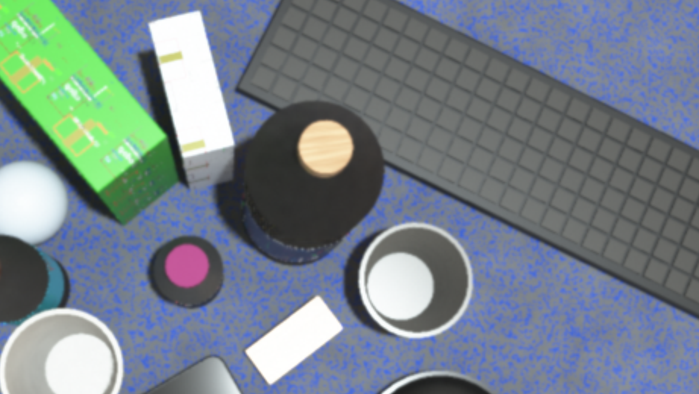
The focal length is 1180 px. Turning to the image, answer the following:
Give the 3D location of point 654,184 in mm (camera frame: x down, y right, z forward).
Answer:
(-11, 256, 994)

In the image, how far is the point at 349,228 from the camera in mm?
740

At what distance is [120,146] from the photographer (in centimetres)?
76.4

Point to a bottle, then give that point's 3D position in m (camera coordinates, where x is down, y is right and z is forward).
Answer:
(188,272), at (0.053, -0.114, 0.836)

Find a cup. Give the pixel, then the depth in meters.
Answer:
[416,279], 0.972 meters

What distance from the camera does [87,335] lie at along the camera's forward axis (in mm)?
939

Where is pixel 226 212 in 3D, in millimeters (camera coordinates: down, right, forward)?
(13, -101, 968)

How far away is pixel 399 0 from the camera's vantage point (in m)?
1.007

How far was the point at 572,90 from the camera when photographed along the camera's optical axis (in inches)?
39.26

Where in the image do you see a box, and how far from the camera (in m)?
(194, 99), 0.810 m

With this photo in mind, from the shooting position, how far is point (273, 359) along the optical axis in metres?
0.931

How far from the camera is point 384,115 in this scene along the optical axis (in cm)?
97.5

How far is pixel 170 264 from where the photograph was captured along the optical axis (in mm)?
835
